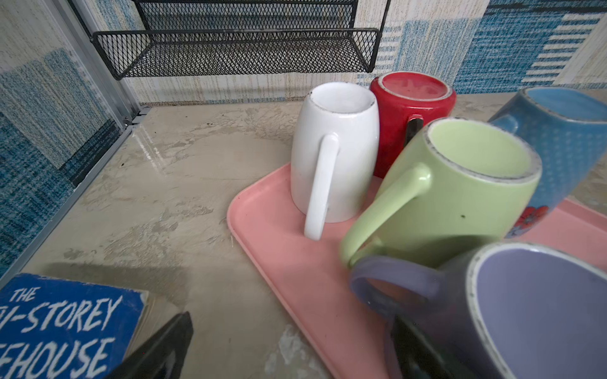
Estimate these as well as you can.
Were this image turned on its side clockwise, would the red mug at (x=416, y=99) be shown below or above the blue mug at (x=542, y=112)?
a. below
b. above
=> b.
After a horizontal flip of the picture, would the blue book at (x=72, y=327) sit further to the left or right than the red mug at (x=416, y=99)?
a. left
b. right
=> b.
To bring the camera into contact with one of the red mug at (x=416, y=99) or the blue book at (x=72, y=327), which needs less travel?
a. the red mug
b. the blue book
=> b.
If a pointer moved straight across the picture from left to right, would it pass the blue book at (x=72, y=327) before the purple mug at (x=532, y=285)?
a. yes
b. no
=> a.
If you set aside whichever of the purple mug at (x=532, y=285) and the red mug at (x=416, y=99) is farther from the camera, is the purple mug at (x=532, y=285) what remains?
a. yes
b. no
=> a.
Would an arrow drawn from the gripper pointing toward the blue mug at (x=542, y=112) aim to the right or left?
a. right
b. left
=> a.
